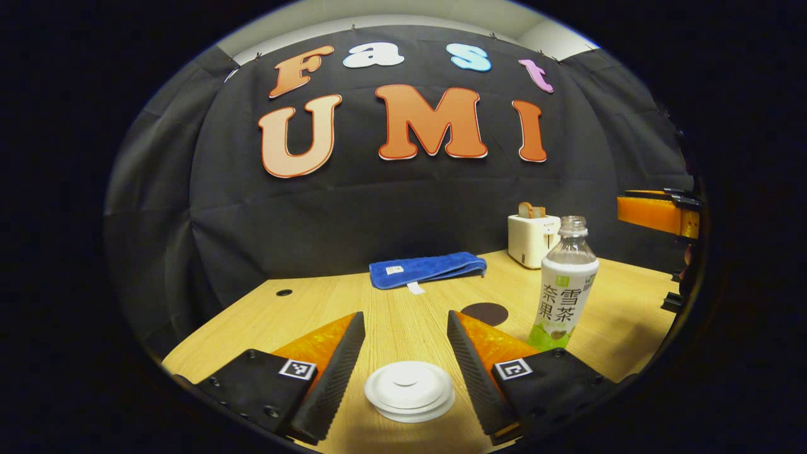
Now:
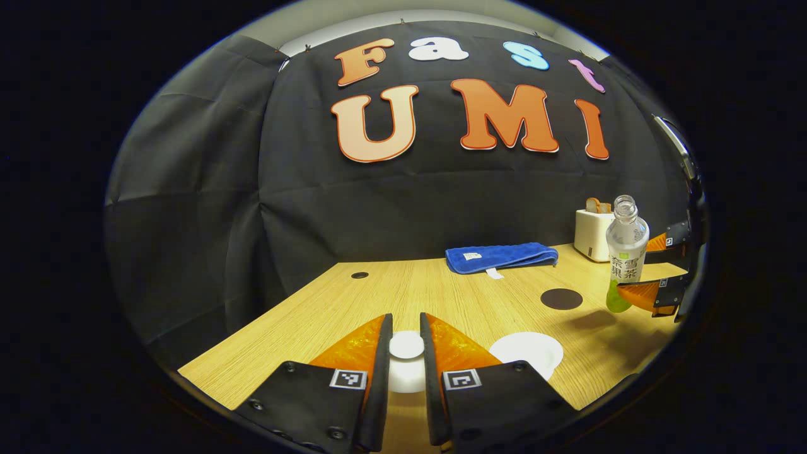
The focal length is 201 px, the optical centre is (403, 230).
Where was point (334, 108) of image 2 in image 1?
[261, 122]
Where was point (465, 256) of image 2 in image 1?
[387, 270]
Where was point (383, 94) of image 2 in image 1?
[307, 106]
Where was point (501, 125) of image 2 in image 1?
[423, 132]
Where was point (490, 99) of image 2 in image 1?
[414, 105]
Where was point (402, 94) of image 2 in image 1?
[325, 105]
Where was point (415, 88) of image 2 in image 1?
[338, 98]
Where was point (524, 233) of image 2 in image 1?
[450, 243]
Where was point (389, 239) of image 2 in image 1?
[310, 255]
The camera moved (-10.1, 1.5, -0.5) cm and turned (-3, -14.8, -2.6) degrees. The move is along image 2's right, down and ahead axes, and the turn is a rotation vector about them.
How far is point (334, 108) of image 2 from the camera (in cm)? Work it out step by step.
Same point in image 1: (261, 122)
Lens distortion: too large to triangulate
Depth by eye ≈ 60.1 cm
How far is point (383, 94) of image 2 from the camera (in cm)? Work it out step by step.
Same point in image 1: (307, 106)
Lens distortion: too large to triangulate
Depth by eye ≈ 56.6 cm
